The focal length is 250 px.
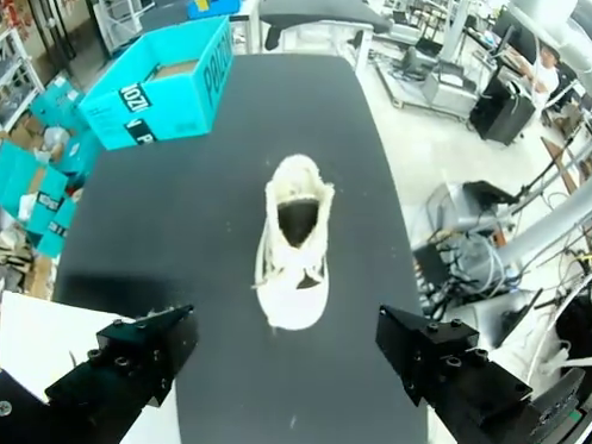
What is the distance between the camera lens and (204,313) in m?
0.33

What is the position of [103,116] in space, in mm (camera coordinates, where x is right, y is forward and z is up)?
(-402, 378, 225)

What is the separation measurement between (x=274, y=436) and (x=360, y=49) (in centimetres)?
166.4

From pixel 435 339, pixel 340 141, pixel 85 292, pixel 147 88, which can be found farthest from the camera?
pixel 340 141

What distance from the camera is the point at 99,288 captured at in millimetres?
323

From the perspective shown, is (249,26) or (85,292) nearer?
(85,292)

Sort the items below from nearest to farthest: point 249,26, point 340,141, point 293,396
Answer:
point 293,396, point 340,141, point 249,26

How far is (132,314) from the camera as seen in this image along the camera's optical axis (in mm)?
312

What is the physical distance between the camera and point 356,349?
1.051 feet

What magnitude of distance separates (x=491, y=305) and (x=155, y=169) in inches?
48.48

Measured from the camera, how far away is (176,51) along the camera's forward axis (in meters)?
0.61

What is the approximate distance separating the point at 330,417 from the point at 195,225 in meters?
0.36

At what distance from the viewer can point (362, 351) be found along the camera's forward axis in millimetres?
320

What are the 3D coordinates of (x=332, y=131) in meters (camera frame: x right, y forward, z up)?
(0.081, 0.518, 0.196)

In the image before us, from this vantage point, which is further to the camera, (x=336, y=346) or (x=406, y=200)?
(x=406, y=200)

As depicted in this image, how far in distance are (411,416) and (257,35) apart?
1694mm

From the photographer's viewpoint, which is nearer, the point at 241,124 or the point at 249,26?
the point at 241,124

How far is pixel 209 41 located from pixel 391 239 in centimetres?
76.5

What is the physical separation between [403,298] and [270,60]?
0.74 metres

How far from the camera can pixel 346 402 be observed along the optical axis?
28.2cm

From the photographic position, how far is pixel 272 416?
0.876 feet

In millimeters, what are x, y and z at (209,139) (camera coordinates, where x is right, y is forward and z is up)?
(-180, 486, 172)

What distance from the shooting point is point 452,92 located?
1.51 meters
